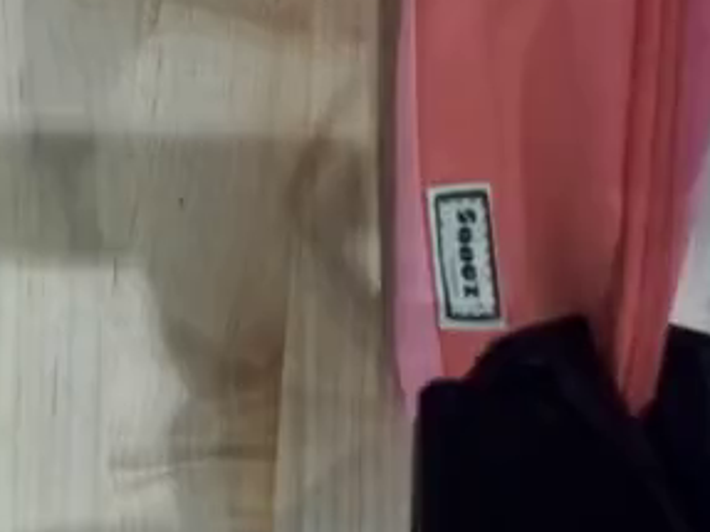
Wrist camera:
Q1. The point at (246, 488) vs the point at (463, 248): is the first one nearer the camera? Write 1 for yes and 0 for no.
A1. 0

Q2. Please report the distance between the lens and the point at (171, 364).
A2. The point at (171, 364) sits about 25.1 centimeters away.

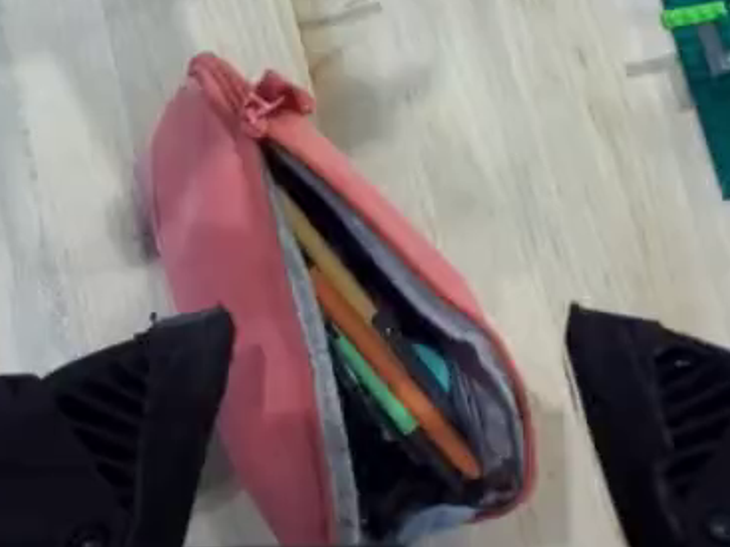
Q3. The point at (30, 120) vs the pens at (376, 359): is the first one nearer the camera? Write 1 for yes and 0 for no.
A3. 0

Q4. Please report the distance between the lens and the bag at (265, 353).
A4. The bag at (265, 353) sits about 27.4 centimeters away.

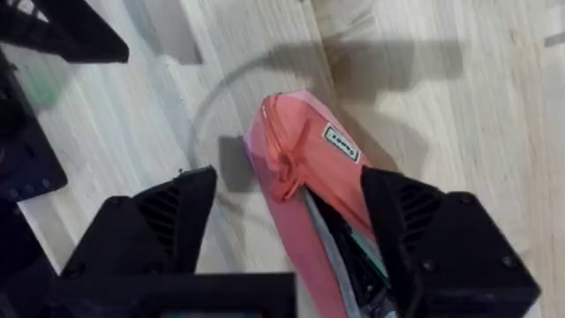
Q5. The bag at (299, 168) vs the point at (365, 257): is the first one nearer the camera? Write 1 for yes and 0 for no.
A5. 1

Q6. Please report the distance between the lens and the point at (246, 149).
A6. The point at (246, 149) sits about 30.5 centimeters away.

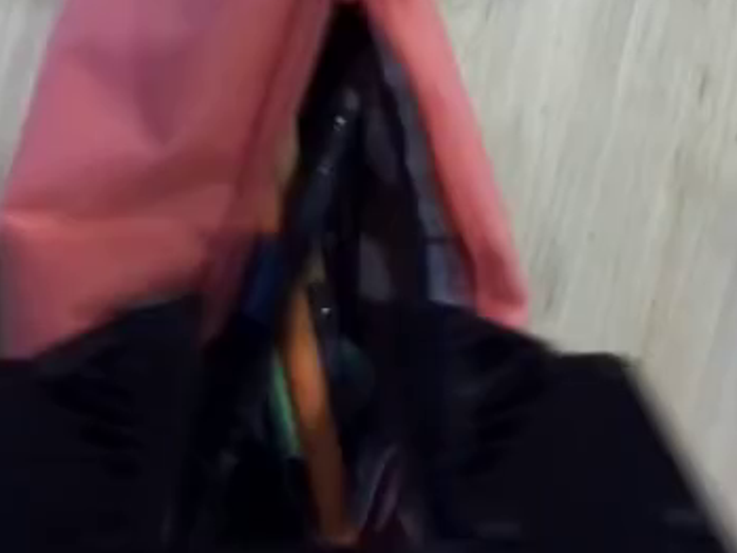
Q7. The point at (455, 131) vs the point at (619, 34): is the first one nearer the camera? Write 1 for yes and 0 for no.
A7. 1

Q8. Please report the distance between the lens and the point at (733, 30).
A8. The point at (733, 30) sits about 32.0 centimeters away.

